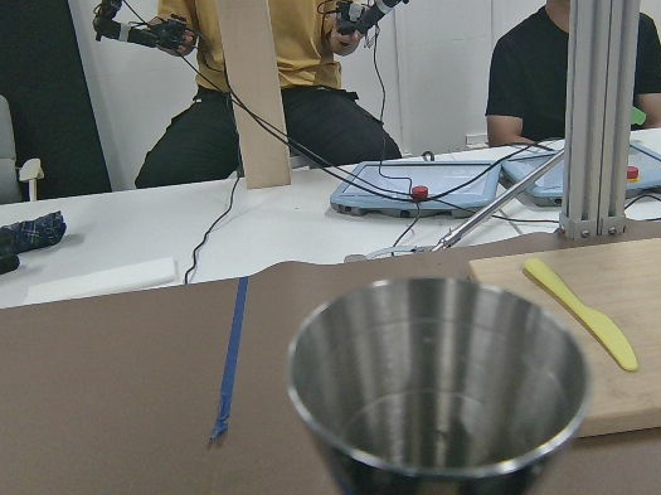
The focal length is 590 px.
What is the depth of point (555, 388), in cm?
18.1
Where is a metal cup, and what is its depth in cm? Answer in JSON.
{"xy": [438, 387], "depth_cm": 21.8}
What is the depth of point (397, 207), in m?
1.011
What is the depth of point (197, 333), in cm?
55.3
